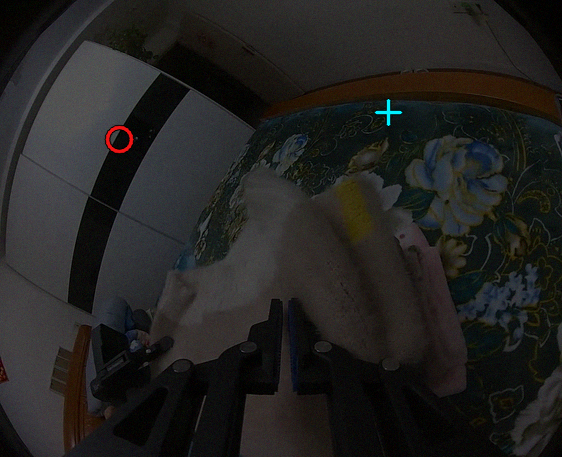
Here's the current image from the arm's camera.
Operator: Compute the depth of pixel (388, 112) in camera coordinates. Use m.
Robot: 0.44
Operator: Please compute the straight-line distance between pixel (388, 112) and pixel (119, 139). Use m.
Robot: 1.55
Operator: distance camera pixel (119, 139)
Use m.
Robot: 1.00
